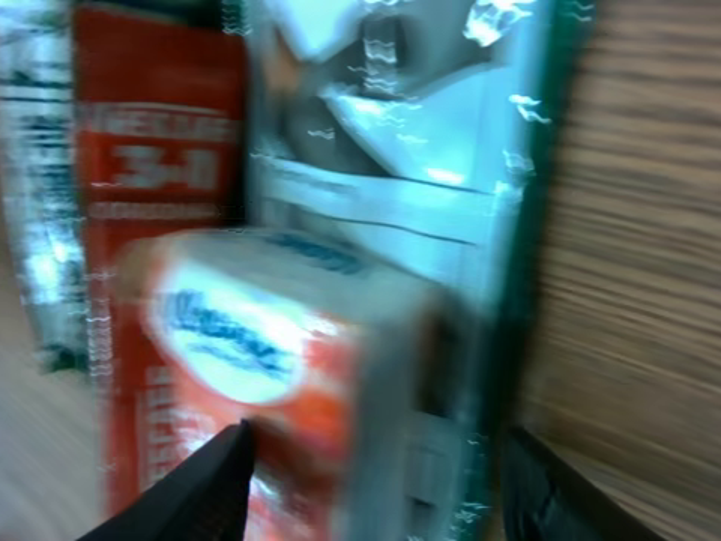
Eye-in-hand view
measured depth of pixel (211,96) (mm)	100
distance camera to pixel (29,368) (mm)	242
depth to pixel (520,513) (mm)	81
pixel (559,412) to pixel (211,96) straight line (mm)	96
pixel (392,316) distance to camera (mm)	80
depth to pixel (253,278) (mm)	83
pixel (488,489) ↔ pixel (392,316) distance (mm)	54
